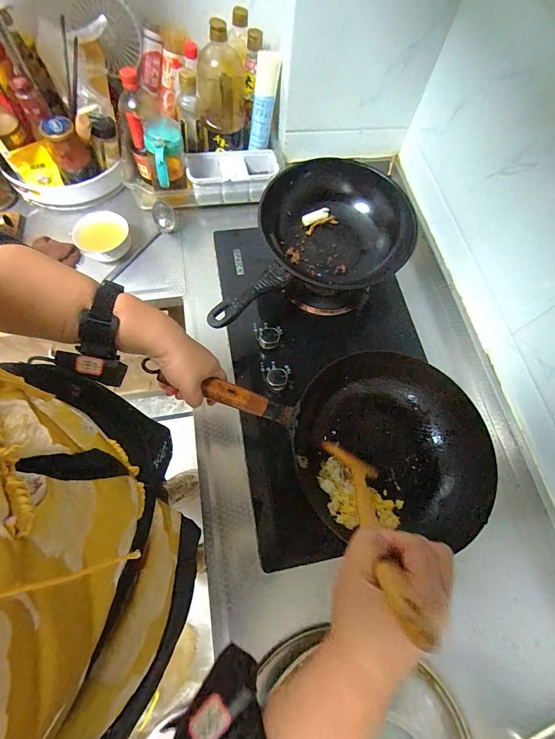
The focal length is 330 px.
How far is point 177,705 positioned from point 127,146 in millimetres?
1388

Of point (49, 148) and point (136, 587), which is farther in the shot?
point (49, 148)

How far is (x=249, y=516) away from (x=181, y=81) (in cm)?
112.5

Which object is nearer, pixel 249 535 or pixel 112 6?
pixel 112 6

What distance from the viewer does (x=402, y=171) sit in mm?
878

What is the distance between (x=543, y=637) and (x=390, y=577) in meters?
0.547

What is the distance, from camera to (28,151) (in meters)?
0.697

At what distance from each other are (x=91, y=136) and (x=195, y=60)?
275 millimetres

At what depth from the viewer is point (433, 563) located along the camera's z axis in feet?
0.835

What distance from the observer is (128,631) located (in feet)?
0.939

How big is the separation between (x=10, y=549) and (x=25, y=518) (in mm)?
17

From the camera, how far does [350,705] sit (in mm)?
211

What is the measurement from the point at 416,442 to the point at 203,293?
1.737ft

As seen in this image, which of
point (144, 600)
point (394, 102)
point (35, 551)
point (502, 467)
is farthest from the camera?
point (394, 102)

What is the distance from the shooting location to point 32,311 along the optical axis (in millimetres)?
327

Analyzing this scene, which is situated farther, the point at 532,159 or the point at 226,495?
the point at 226,495

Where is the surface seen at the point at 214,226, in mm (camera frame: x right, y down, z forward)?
(-166, -378, 875)

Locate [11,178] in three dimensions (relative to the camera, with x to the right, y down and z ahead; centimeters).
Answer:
(-59.1, -42.5, 73.6)

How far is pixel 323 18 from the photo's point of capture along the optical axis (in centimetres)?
73.8

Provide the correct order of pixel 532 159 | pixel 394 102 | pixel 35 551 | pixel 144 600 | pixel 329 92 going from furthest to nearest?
pixel 329 92, pixel 394 102, pixel 532 159, pixel 144 600, pixel 35 551

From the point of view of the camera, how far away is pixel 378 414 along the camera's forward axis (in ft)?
1.903

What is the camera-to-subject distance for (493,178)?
60.5cm

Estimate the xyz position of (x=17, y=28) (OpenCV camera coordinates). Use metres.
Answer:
(-0.489, -0.644, 0.624)
